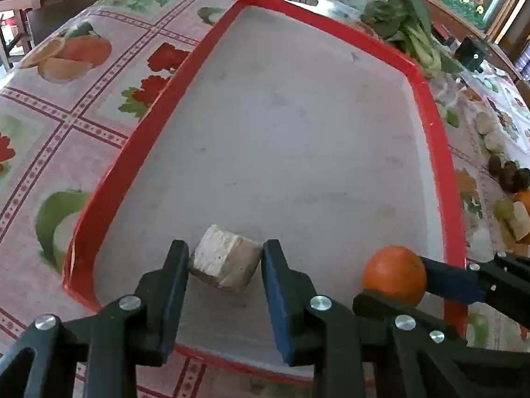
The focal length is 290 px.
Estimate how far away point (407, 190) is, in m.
0.180
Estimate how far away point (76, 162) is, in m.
0.149
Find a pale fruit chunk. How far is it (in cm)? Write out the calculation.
Pixel: (226, 266)
Edges: (195, 247), (254, 271)
Apparent span = √((254 - 195)² + (271 - 247)²) = 64 px
Physical span ≈ 2.5 cm
Distance from the camera = focal length · physical span / apparent span = 290 · 2.5 / 64 = 11.3 cm
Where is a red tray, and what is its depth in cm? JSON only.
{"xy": [433, 114], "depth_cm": 20.1}
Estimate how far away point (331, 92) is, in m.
0.220
